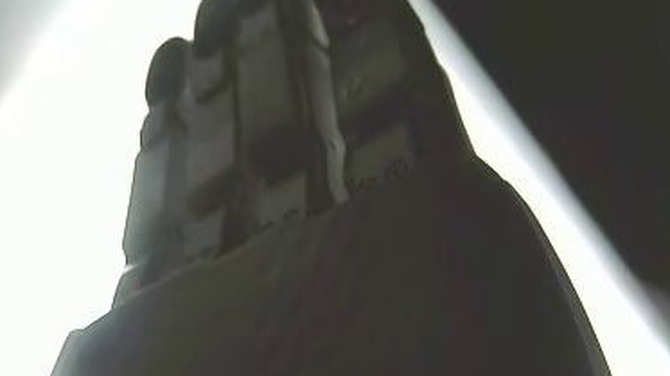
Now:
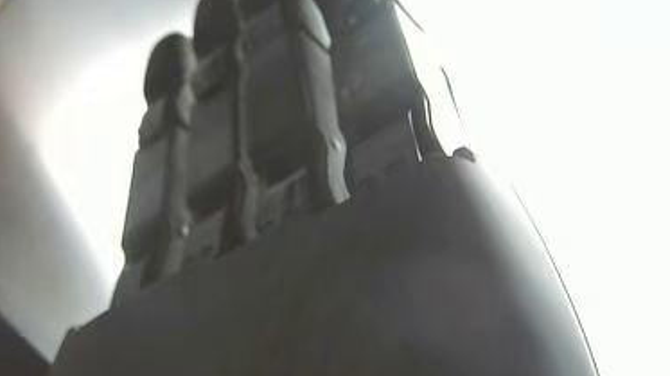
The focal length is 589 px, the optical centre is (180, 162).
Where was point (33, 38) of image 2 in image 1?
out of view
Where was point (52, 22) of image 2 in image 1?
out of view
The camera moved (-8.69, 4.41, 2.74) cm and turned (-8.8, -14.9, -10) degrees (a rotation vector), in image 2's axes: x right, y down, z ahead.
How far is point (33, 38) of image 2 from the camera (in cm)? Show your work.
Match in image 1: out of view, so can't triangulate
Depth by eye ≈ 45.4 cm
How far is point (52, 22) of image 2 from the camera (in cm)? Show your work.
Match in image 1: out of view, so can't triangulate
Depth by eye ≈ 44.3 cm
